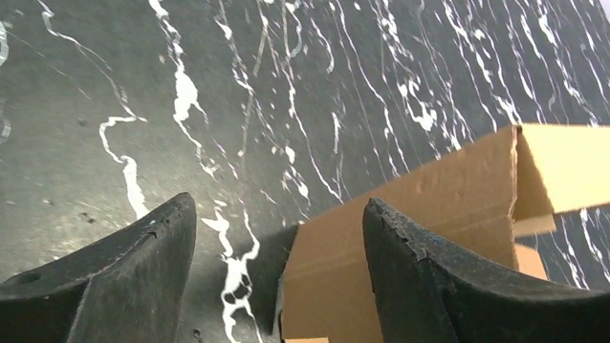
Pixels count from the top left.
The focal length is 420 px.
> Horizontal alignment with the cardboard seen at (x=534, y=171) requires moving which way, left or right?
right
